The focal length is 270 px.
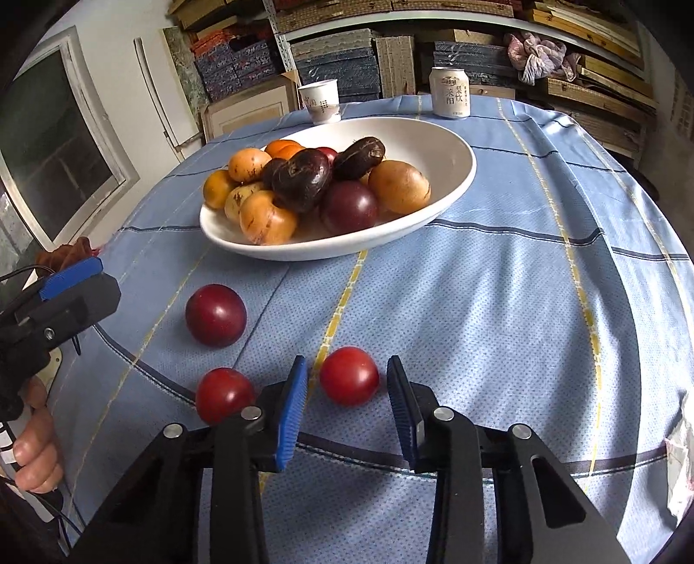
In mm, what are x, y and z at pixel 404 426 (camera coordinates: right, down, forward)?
(19, 44, 81)

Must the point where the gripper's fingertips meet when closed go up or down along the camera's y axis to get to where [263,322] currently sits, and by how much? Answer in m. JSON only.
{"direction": "up", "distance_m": 0.020}

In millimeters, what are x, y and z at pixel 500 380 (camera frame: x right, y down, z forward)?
(75, 42, 113)

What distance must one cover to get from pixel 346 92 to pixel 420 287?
1.32m

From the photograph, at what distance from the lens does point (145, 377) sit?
0.15 m

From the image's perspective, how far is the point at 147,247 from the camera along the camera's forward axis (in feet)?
0.92

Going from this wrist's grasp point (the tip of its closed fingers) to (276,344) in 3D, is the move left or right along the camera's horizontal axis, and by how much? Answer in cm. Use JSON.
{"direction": "left", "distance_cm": 4.4}

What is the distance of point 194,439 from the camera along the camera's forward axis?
0.06 m

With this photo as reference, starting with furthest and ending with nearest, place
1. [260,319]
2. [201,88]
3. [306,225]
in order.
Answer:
[201,88] → [306,225] → [260,319]

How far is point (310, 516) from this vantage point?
0.09m

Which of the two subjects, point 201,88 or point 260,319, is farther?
point 201,88

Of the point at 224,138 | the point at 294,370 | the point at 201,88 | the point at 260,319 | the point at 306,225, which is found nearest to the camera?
the point at 294,370

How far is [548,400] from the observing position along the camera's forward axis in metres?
0.10

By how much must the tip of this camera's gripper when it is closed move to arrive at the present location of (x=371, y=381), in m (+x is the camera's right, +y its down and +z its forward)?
(0.009, 0.001, -0.017)

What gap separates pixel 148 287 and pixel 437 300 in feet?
0.90

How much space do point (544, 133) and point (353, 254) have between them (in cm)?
35.9

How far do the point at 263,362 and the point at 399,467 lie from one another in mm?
93

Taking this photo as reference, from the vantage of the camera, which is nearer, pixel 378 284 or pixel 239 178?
pixel 378 284

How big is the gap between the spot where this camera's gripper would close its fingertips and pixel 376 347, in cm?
1.9

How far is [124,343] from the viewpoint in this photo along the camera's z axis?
0.18 metres

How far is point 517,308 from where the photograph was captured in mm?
133

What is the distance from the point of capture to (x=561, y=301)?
0.416 ft

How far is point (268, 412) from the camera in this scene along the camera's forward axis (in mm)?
78

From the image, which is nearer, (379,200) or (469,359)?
(469,359)

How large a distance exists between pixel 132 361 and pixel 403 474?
0.728ft

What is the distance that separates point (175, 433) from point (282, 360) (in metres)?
0.09

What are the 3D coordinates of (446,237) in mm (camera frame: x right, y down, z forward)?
(69, -41, 178)
